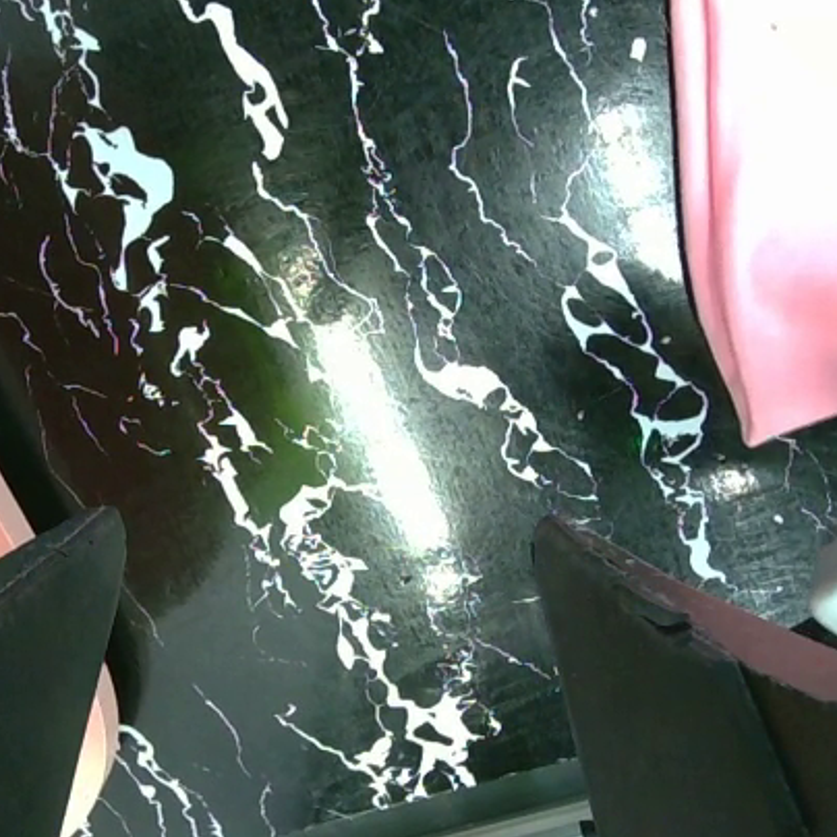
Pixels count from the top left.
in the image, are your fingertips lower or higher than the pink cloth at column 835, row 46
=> Lower
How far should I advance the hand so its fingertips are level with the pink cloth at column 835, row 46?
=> 16.4 cm
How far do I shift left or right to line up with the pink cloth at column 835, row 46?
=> Right 15.2 cm
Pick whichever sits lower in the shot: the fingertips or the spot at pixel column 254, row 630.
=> The spot at pixel column 254, row 630
